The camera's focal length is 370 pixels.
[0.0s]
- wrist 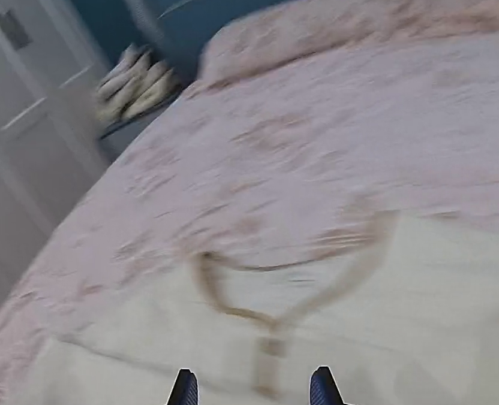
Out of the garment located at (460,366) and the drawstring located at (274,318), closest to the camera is the garment.
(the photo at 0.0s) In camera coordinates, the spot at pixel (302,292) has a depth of 301 mm.
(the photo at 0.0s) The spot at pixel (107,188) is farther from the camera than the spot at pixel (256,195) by 324 mm.
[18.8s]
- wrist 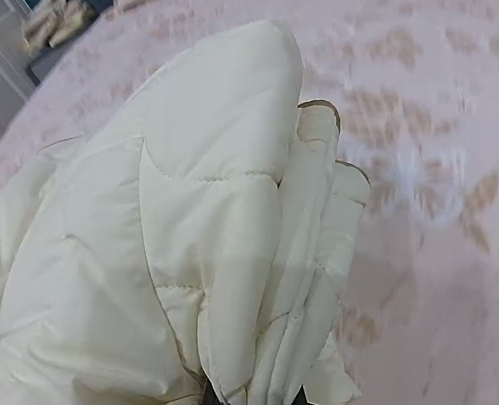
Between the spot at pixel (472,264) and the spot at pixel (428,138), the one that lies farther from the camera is the spot at pixel (428,138).
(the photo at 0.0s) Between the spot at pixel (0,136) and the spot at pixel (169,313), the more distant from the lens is the spot at pixel (0,136).
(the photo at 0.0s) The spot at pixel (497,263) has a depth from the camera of 235 mm.
